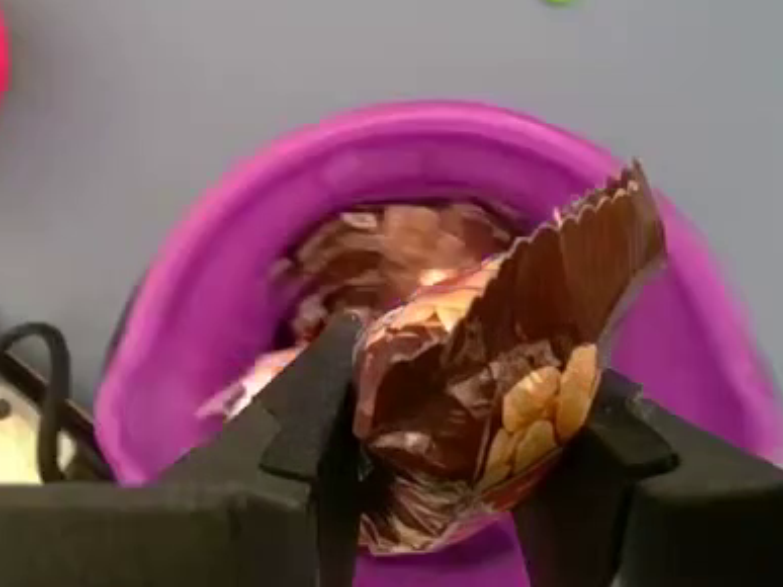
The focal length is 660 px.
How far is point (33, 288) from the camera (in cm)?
31.6
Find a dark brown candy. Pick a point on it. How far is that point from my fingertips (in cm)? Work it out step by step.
Where the fingertips would meet: at (418, 349), depth ≈ 11.0 cm
Dark brown candy: at (484, 357), depth ≈ 7.2 cm
Forward = object depth - fingertip depth = 7.2 - 11.0 = -3.8 cm
Right of the fingertips ≈ 0.4 cm
Down from the fingertips ≈ -0.6 cm
Straight-line distance = √(forward² + right² + down²) = √((-3.8)² + 0.4² + (-0.6)²) = 3.9 cm
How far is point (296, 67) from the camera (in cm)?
31.3
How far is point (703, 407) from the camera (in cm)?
17.3
